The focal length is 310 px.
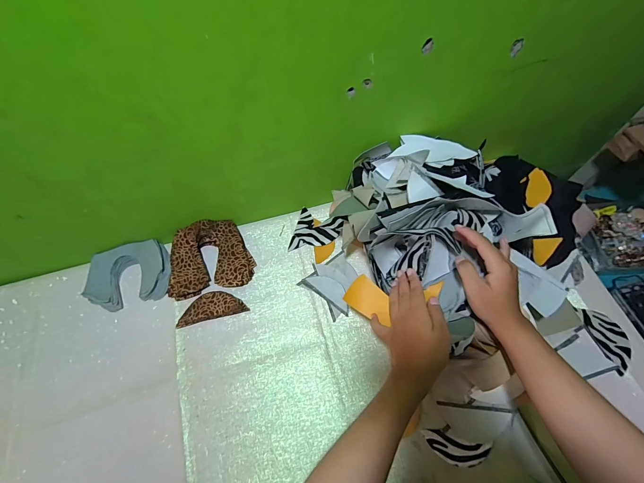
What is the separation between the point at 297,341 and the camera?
0.550 m

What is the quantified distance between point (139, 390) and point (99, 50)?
1.657 ft

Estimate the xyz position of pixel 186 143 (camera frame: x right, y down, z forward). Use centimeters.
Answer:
(-19.6, -14.2, 44.4)

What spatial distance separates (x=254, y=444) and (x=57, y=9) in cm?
59.0

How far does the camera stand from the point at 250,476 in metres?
0.462

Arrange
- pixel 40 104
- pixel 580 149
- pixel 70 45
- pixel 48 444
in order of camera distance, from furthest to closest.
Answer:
1. pixel 580 149
2. pixel 48 444
3. pixel 40 104
4. pixel 70 45

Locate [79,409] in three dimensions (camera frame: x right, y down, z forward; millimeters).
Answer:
(-408, 284, 517)

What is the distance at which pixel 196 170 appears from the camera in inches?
19.71

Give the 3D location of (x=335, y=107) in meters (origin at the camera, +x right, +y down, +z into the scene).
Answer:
(0.020, -0.201, 0.459)

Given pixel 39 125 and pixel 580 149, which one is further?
pixel 580 149

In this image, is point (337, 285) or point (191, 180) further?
point (337, 285)

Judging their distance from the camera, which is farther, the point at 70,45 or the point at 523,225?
the point at 523,225

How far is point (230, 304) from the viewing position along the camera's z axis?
22.40 inches

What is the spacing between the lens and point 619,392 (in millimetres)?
490

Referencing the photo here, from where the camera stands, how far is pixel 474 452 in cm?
45.8

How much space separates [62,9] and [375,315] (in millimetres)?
495

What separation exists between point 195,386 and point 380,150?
52.5cm

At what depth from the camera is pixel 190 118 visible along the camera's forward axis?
40.7 centimetres

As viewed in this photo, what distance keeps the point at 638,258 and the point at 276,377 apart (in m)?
0.789

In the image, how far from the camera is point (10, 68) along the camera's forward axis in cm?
31.6

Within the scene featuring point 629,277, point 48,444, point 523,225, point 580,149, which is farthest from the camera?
point 580,149

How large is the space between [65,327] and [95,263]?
0.416 ft

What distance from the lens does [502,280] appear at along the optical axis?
0.366m
